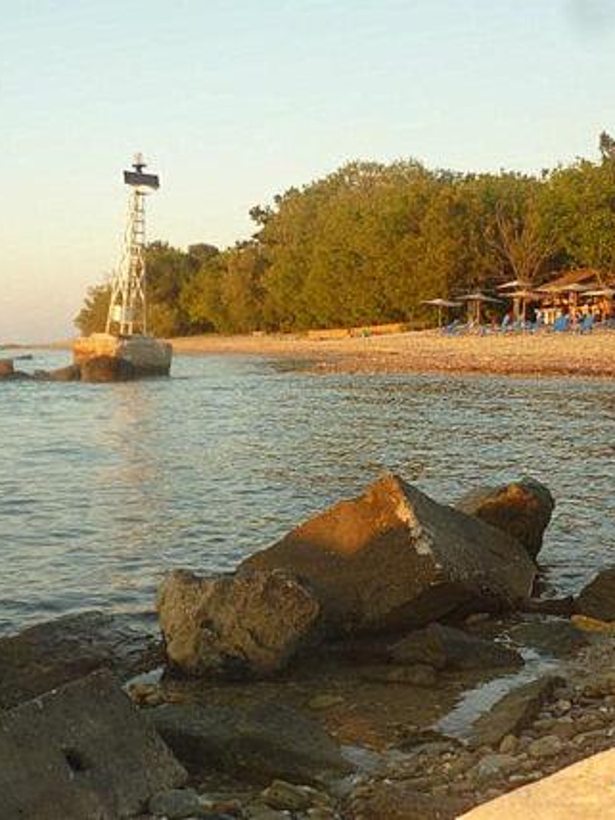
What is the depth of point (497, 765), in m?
5.33
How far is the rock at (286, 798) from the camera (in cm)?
520.7
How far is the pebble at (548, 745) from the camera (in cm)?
552.9
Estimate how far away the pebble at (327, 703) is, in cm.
681.2
